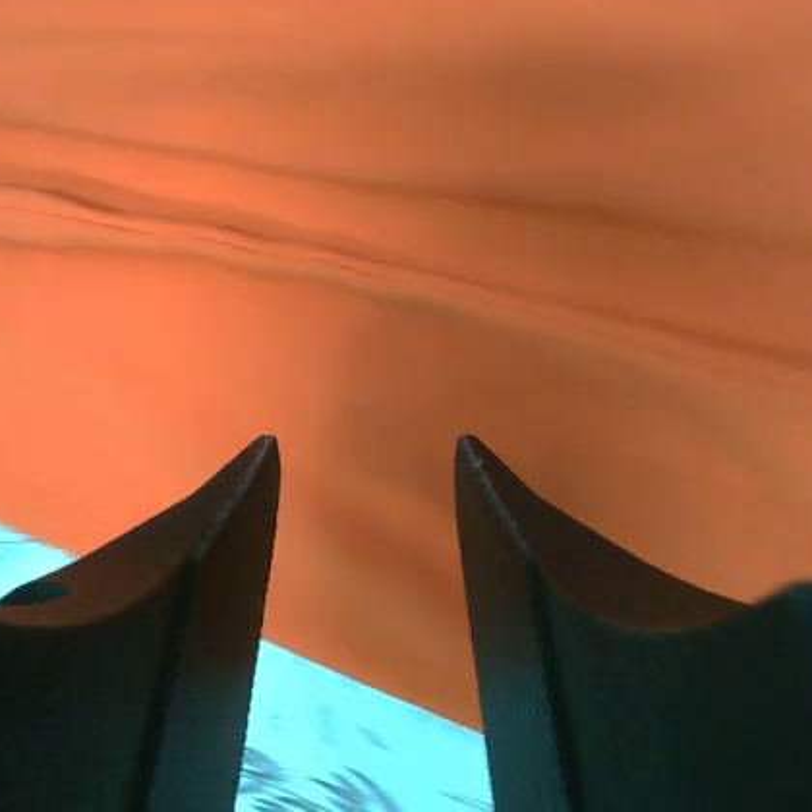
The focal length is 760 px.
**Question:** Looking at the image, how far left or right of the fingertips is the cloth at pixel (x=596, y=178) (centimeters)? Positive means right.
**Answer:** 4.7

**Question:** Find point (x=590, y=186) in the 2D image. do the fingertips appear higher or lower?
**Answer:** lower

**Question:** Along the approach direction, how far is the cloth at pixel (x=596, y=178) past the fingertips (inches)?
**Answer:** 1.8

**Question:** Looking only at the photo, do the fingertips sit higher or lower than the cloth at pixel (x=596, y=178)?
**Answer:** lower

